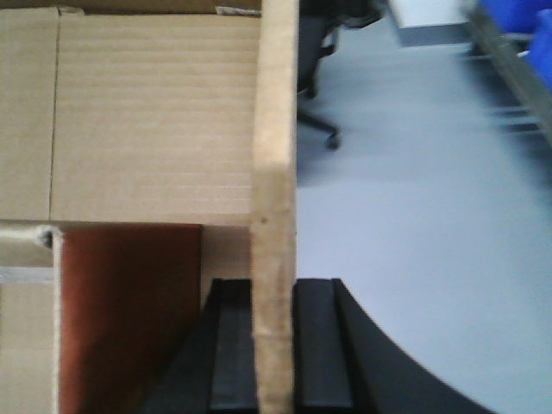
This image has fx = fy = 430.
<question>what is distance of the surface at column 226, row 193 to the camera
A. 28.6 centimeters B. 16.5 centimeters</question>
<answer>A</answer>
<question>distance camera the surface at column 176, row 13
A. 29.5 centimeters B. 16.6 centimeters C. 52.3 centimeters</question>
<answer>A</answer>
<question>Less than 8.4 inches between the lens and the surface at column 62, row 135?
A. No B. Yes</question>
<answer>A</answer>
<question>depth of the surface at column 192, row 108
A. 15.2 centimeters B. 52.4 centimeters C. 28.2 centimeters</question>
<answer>C</answer>
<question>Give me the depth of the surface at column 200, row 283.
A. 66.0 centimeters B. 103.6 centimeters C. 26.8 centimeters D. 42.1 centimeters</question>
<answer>C</answer>
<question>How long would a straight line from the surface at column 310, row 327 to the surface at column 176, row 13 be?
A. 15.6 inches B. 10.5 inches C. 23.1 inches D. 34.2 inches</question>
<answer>B</answer>
